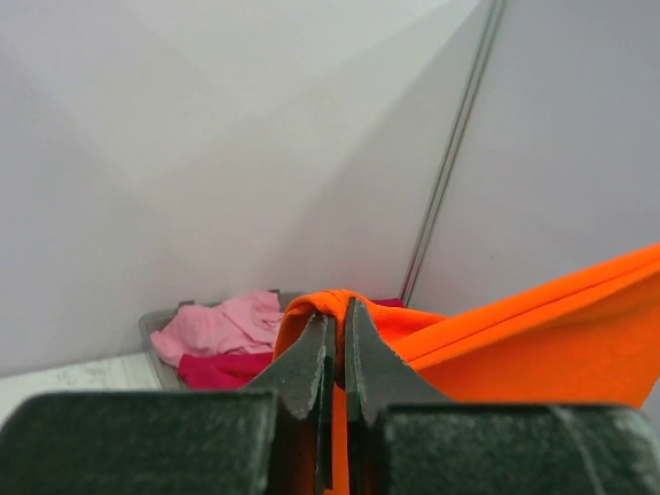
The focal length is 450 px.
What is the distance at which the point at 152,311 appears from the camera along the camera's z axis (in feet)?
3.05

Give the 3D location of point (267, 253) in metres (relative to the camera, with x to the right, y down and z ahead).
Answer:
(-0.140, 0.014, 1.018)

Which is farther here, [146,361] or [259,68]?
[146,361]

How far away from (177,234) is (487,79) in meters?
0.78

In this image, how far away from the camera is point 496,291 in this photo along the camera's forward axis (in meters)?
1.08

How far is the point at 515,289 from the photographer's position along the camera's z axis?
103.6cm

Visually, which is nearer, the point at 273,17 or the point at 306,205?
the point at 273,17

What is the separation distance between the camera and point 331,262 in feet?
3.75

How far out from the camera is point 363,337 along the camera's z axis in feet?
0.34

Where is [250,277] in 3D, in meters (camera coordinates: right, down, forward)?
(-0.180, 0.069, 1.026)

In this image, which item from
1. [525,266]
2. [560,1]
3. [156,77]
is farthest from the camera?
[525,266]

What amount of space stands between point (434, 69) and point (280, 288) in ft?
2.03

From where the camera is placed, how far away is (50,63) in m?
0.64

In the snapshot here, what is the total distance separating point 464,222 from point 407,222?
0.15 metres

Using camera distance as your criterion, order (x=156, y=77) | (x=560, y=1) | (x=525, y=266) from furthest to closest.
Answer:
(x=525, y=266)
(x=560, y=1)
(x=156, y=77)

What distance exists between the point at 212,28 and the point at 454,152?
26.33 inches

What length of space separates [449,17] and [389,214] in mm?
470

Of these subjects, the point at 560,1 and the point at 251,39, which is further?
the point at 560,1

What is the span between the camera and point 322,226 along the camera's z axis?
106.5 cm

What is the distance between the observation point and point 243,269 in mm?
1005

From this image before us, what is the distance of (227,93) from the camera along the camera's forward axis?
0.79m

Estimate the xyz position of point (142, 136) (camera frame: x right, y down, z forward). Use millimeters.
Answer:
(-310, -183, 753)

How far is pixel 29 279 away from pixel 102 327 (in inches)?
6.63
